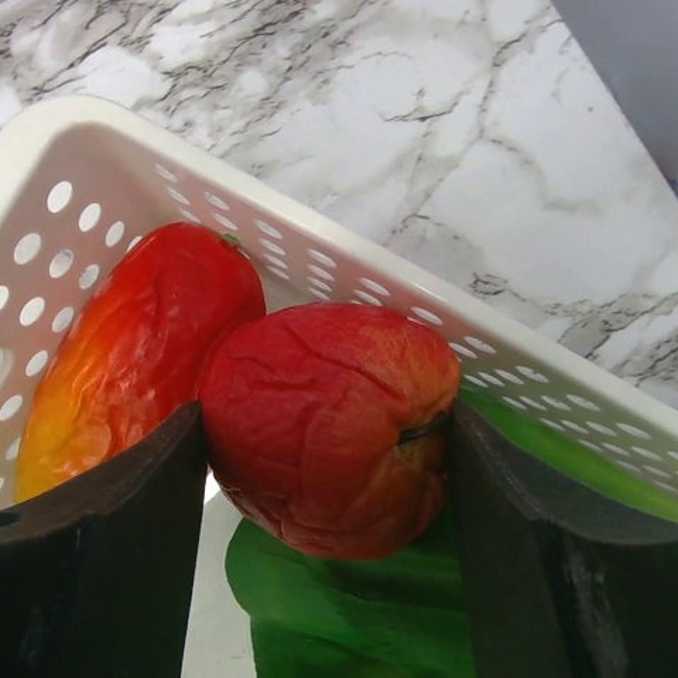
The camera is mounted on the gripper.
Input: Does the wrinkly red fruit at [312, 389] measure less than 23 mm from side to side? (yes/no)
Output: No.
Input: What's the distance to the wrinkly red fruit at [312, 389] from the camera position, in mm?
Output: 116 mm.
